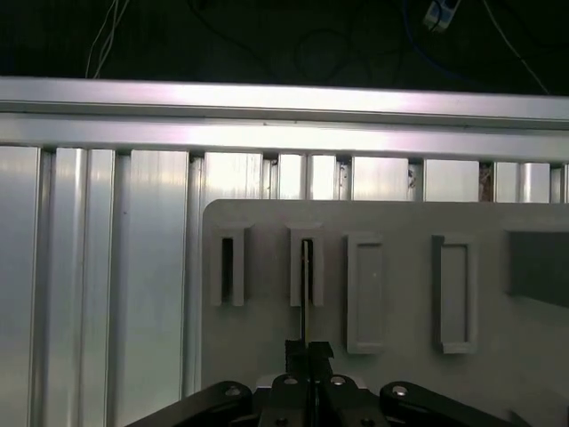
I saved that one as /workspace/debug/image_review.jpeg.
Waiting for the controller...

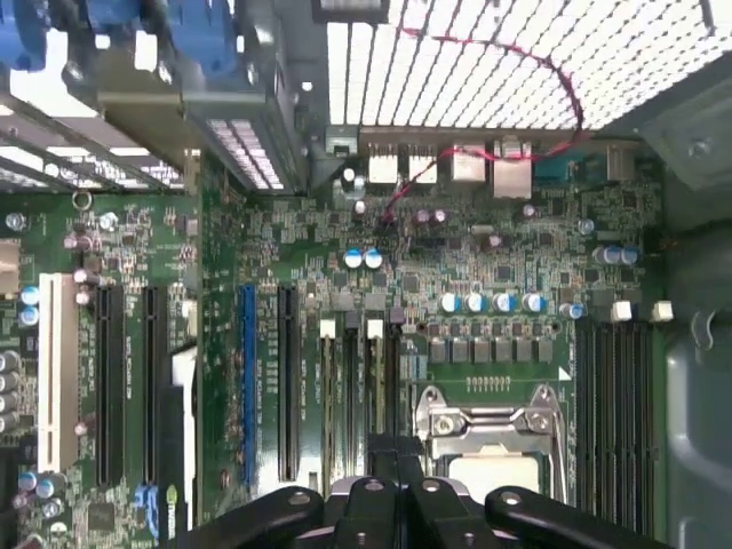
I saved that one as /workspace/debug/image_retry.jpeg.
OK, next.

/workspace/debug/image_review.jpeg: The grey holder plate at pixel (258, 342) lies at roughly 18 cm from the camera.
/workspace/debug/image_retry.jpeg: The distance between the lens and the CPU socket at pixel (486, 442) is 21 cm.
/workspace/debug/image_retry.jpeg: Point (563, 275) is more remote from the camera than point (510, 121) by 4 cm.
